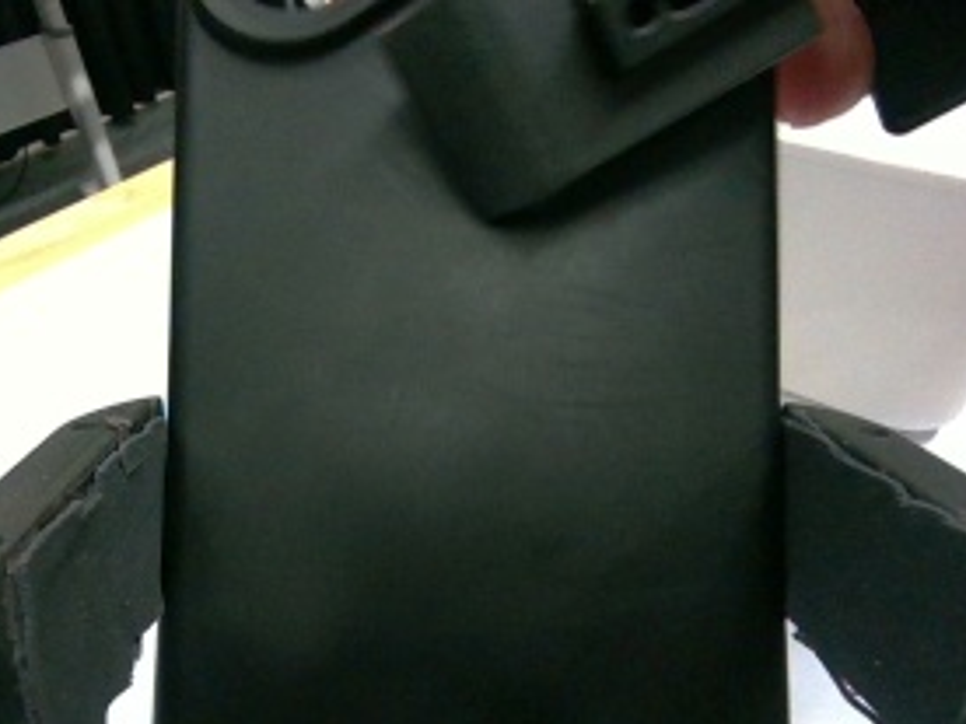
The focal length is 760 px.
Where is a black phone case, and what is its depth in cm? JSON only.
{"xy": [470, 638], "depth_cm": 8.6}
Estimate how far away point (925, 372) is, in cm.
23.7
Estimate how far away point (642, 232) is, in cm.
8.9
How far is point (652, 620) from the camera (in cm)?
8.5
